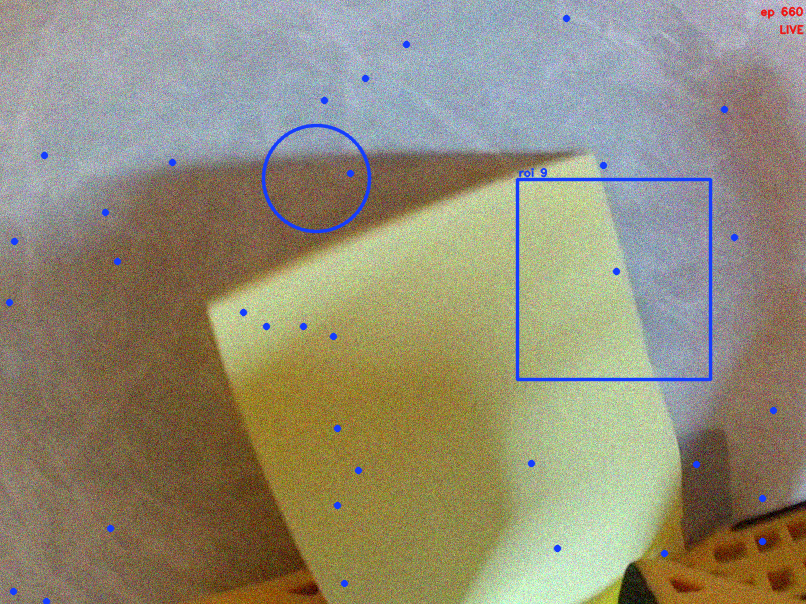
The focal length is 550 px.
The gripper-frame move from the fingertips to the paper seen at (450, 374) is 0.00 m to the right, 0.02 m up and 0.03 m forward.
